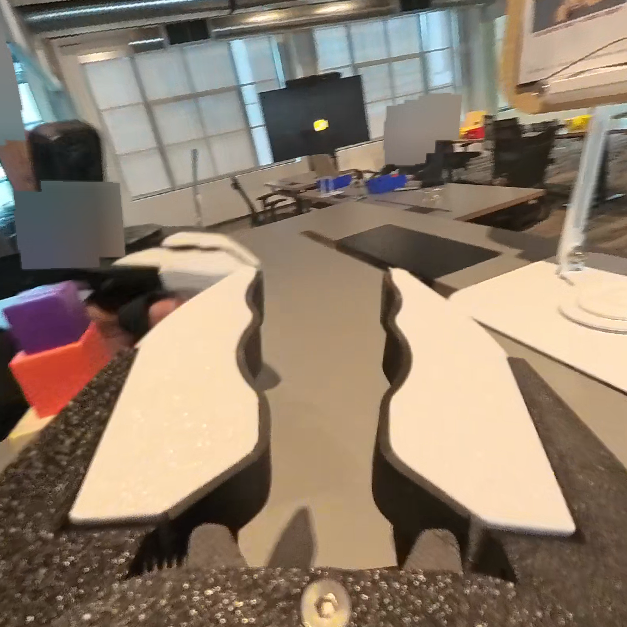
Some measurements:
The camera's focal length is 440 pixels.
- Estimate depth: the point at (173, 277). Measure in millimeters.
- 267 mm
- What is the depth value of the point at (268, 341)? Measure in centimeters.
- 40.0 cm
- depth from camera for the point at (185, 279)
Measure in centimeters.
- 26.7 cm
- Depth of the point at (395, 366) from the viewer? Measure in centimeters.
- 10.0 cm
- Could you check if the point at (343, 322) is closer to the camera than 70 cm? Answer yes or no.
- yes
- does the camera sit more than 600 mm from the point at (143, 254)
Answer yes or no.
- no
